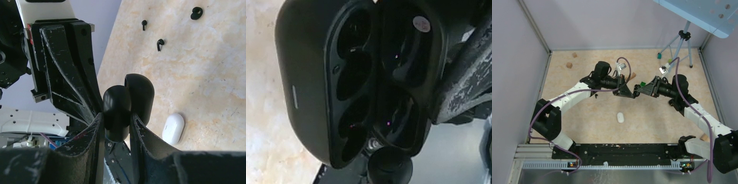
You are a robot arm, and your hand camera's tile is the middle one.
> how far is it the open charging case located at x=336, y=70 to the small black earbud located at x=390, y=171
[A] 0.021 meters
[B] 0.030 meters
[C] 0.043 meters
C
> how far is it the spot at x=486, y=68 to the spot at x=400, y=120
[A] 0.018 meters
[B] 0.033 meters
B
> how far is it the spot at x=448, y=18 to the spot at x=456, y=78
[A] 0.135 meters
[B] 0.017 meters
[C] 0.034 meters
[D] 0.068 meters
C
> how far is it the spot at x=303, y=158 to the spot at x=411, y=30
[A] 0.653 meters
[B] 0.312 meters
B
> what depth is the open charging case located at x=336, y=70 at
[A] 0.207 meters
[B] 0.115 meters
[C] 0.374 meters
B
